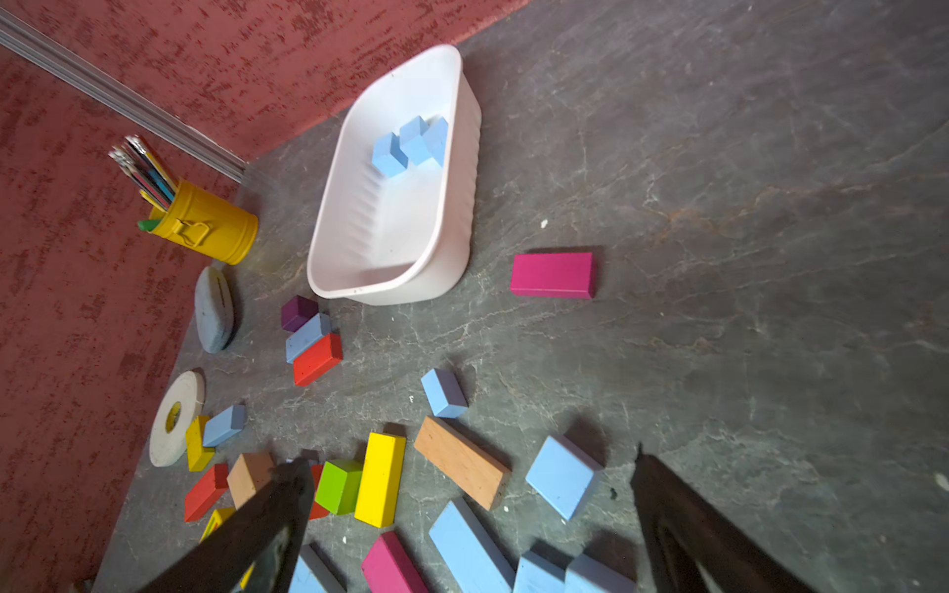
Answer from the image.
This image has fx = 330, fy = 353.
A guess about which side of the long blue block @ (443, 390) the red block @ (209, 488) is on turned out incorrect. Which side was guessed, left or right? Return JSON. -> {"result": "right"}
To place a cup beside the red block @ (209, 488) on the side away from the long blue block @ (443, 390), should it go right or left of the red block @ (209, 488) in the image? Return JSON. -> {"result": "left"}
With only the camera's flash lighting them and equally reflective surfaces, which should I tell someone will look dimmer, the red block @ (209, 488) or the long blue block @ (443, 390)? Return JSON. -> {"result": "the red block"}
